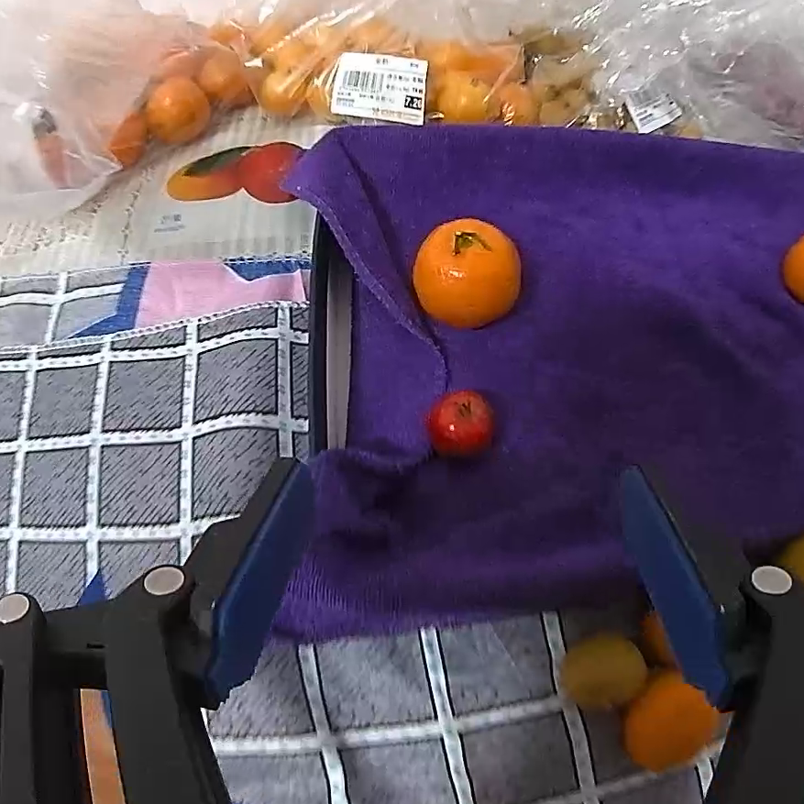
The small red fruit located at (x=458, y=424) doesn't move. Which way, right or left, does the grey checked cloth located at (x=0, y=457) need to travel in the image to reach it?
right

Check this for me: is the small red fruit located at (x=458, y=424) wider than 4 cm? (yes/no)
No.

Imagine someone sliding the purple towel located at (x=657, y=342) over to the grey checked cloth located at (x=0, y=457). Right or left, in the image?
left

